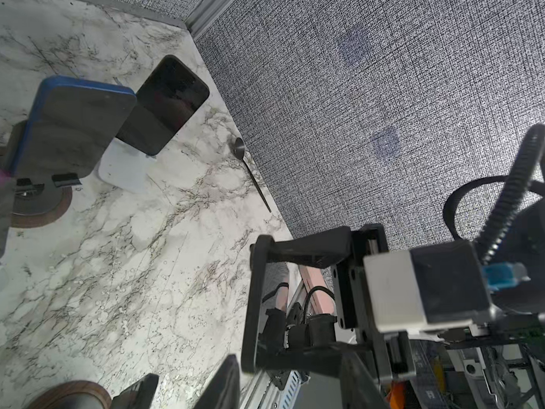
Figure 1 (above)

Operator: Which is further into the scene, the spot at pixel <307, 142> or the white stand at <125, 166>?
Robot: the spot at pixel <307, 142>
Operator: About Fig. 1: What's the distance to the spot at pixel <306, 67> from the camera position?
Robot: 697 mm
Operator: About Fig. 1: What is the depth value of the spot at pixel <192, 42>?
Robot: 716 mm
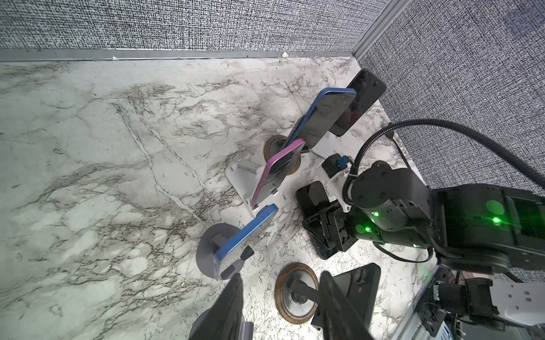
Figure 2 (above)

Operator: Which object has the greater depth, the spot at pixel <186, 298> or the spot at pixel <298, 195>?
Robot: the spot at pixel <298, 195>
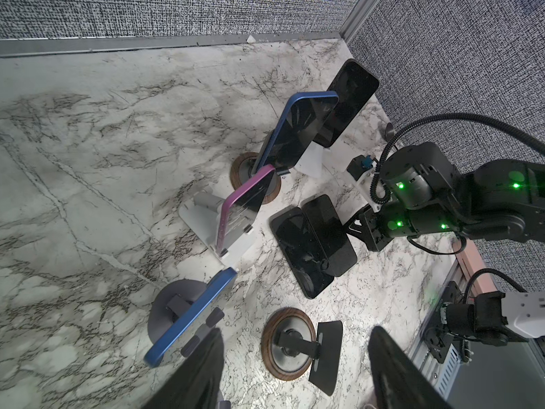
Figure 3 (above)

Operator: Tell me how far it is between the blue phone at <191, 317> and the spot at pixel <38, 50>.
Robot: 427 mm
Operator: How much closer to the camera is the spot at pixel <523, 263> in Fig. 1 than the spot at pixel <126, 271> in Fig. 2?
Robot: 123 mm
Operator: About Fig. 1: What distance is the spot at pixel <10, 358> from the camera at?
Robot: 275 mm
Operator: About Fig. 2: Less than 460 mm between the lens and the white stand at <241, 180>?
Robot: yep
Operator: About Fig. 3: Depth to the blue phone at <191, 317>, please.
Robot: 147 mm
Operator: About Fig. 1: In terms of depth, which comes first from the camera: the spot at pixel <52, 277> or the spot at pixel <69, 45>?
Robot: the spot at pixel <52, 277>
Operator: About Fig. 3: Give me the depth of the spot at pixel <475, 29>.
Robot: 507 mm
